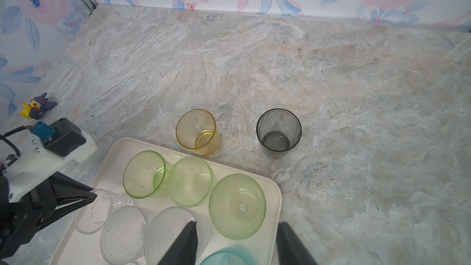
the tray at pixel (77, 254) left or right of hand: Left.
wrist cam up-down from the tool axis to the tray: 256 mm down.
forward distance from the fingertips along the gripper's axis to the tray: 137 mm.
